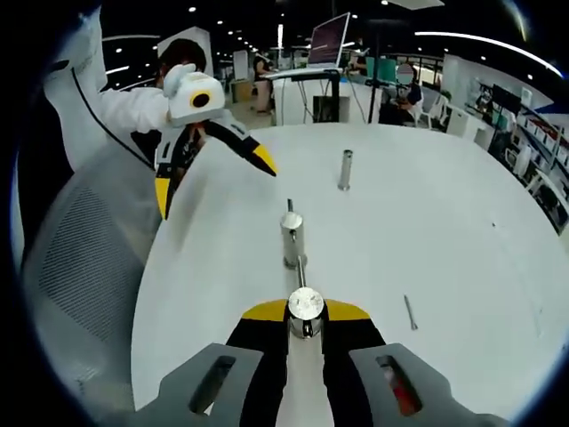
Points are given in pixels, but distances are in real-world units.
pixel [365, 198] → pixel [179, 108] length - 28.6 cm.
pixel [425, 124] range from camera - 169.2 cm.
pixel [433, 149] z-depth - 41.6 cm.
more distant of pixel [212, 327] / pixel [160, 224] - Pixel [160, 224].
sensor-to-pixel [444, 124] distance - 212.6 cm.
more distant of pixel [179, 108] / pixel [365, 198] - Pixel [365, 198].
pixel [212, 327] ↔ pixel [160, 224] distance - 22.2 cm.
